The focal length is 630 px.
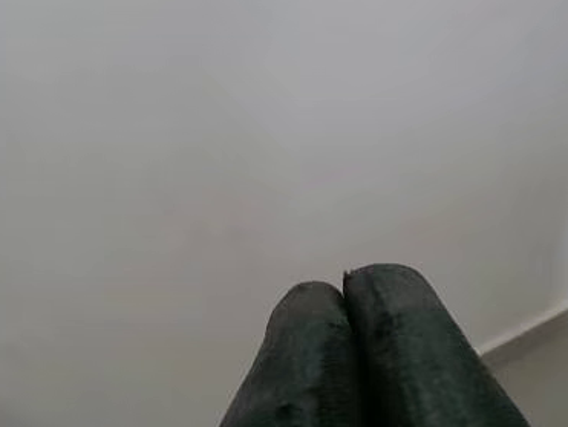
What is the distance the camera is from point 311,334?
2.90 inches

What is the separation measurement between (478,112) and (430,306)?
30.99 inches

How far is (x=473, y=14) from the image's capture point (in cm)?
76.3

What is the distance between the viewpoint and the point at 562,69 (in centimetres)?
85.1

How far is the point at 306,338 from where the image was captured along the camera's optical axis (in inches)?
2.87

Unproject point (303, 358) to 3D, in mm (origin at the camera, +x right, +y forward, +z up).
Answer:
(2, 69, -16)

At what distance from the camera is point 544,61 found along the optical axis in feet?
2.721

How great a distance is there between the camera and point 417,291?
0.084 metres

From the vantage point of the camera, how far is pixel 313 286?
0.092 metres

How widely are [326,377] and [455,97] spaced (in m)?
0.775

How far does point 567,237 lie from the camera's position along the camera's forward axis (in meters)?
1.023

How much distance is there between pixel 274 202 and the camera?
744 mm

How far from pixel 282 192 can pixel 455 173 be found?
25.6cm

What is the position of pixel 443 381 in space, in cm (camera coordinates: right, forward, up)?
(1.7, 6.4, -1.8)

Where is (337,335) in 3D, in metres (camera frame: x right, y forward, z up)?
(0.006, 0.074, -0.015)
